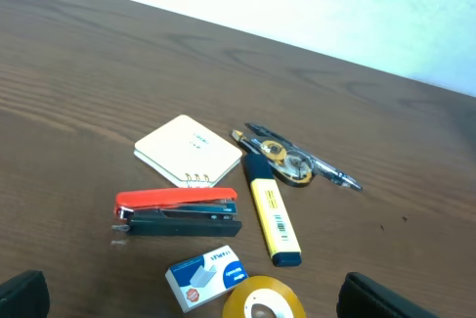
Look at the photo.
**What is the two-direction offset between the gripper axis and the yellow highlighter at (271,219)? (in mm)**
right 68 mm; down 79 mm

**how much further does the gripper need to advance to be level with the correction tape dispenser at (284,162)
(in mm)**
231 mm

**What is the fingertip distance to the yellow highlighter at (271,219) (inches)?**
7.4 in

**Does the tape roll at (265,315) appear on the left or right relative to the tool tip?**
right

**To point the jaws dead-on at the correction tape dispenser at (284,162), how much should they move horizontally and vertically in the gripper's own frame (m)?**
right 0.097 m; down 0.060 m

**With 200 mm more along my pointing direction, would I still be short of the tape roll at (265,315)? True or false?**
false

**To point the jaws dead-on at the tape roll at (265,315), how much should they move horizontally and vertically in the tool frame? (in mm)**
right 52 mm; down 110 mm

